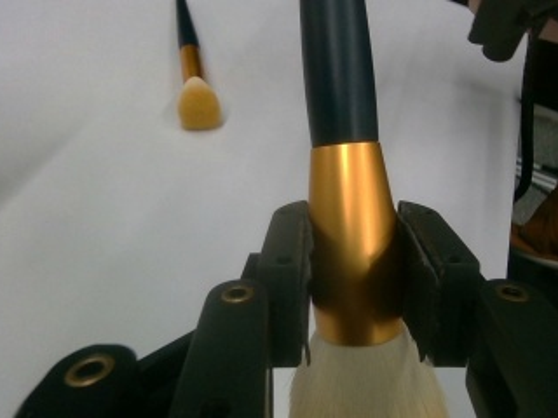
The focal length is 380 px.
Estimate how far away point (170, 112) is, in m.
0.280
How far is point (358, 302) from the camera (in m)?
0.076
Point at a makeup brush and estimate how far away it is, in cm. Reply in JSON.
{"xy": [197, 100], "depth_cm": 26.2}
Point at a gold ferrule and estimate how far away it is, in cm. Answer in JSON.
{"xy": [356, 283], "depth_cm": 7.5}
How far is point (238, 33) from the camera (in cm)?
34.8
